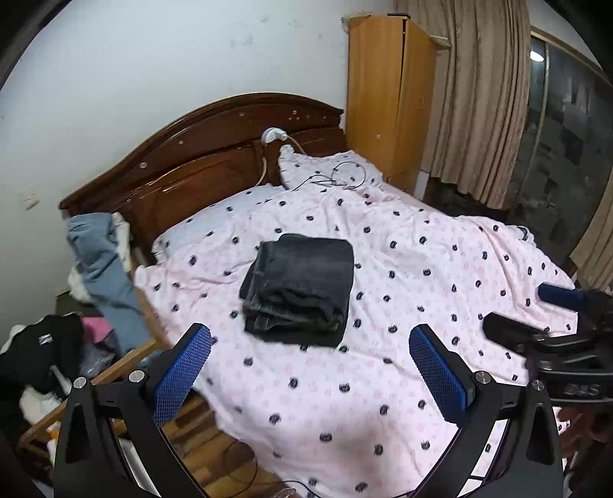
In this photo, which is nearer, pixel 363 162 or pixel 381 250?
pixel 381 250

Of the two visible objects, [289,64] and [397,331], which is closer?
[397,331]

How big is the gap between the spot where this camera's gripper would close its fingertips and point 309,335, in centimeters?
56.0

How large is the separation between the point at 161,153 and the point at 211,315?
773mm

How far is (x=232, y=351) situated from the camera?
0.655 m

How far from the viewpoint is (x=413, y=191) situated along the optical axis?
207.4 cm

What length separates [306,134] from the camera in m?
1.317

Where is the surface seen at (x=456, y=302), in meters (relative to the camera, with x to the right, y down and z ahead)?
(0.524, 0.155, 0.695)

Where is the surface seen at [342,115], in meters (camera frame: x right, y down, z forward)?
(0.265, -1.048, 1.492)

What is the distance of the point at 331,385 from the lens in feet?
1.922

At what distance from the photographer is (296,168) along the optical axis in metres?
1.242

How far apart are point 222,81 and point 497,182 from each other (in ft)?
6.651

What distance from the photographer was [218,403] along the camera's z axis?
0.588m

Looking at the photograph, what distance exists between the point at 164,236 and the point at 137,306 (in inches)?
16.36

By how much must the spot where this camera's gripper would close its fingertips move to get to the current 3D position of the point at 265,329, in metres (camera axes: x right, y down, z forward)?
(-0.117, 0.170, 0.515)

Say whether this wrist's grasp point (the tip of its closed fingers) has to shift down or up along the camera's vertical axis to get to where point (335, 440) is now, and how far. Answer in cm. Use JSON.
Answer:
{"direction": "down", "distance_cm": 43.8}

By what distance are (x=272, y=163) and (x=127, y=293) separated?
989 millimetres

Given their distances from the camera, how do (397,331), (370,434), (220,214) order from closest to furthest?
(370,434)
(397,331)
(220,214)

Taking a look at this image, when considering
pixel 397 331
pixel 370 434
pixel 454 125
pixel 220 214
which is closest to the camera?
pixel 370 434

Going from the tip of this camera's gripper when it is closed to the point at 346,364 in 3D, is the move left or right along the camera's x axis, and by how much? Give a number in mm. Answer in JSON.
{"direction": "right", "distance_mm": 118}

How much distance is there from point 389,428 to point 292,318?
0.410 meters

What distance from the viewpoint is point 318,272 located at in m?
0.644

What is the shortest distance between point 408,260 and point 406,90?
1.178m

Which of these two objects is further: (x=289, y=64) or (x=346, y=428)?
(x=289, y=64)

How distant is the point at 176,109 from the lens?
2.744 ft

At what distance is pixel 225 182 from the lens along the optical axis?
3.679 feet

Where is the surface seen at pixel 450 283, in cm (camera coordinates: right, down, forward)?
(50.8, 9.1, 71.8)
